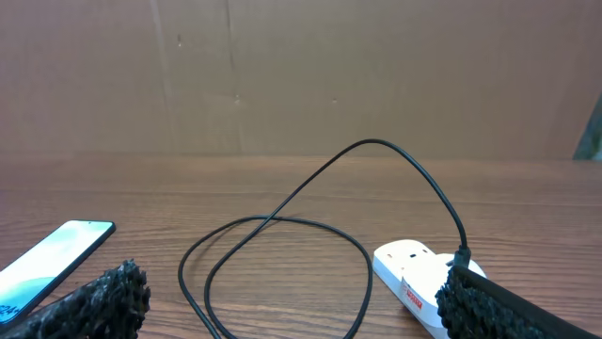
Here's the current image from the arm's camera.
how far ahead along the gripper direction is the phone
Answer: 18.6 centimeters from the fingertips.
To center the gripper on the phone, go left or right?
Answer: Hmm, left.
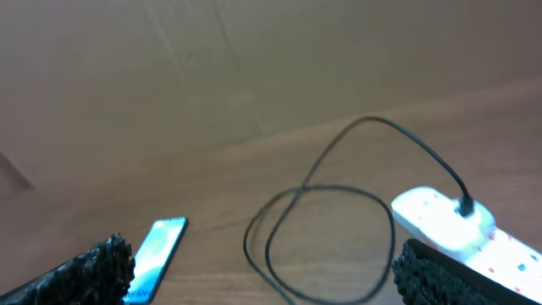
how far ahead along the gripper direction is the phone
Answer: 26.2 centimeters from the fingertips.
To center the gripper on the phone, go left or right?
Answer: Hmm, left.
